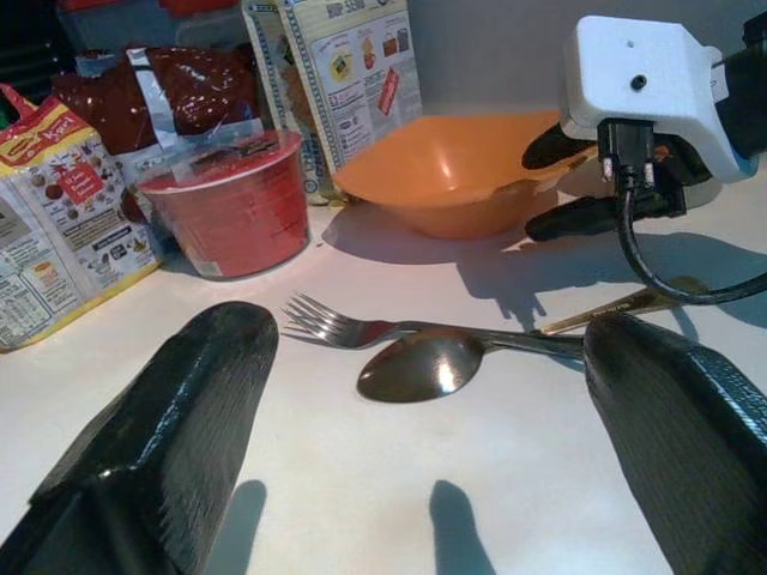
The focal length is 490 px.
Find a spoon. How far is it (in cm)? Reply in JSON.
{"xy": [420, 365], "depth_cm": 24.7}
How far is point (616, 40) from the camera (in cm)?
19.0
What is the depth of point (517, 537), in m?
0.166
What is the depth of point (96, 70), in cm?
40.8
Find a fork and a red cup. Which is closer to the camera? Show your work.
Fork: at (328, 324), depth: about 29.2 cm
Red cup: at (228, 198), depth: about 33.3 cm
Compare the depths: 29.2 < 33.3
Answer: fork
